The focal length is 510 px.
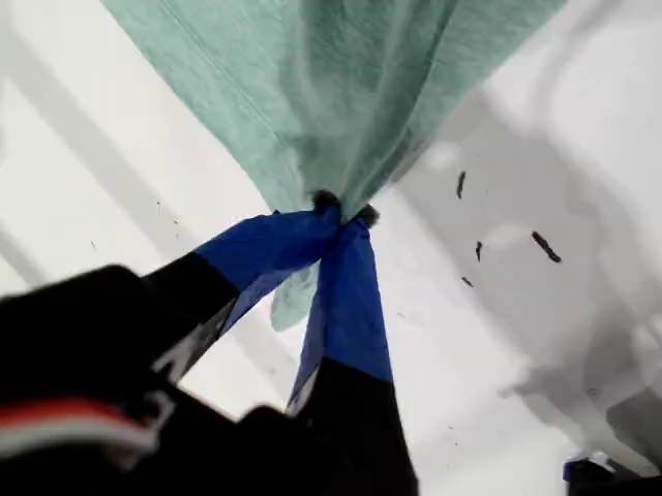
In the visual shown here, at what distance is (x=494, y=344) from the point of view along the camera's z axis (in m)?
0.217

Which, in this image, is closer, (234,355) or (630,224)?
(630,224)

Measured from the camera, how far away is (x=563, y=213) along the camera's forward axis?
0.175 meters

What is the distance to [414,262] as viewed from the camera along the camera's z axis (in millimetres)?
210

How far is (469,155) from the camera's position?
17.7 cm

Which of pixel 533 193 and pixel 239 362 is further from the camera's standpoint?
pixel 239 362

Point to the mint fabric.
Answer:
(341,93)

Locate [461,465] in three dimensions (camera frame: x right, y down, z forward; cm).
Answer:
(7.1, 11.4, 26.8)

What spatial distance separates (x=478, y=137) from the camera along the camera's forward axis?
172mm

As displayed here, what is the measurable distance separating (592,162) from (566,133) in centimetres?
1.3

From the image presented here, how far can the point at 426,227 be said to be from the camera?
7.82 inches

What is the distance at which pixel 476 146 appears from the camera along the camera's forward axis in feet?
0.570

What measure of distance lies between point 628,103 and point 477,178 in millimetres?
49

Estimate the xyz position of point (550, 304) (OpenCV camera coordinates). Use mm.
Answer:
(87, 22, 197)

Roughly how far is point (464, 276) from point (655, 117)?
0.275 ft

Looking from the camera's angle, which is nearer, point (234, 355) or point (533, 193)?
point (533, 193)

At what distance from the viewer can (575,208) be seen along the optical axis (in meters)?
0.173

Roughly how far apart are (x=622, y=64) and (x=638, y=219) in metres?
0.051
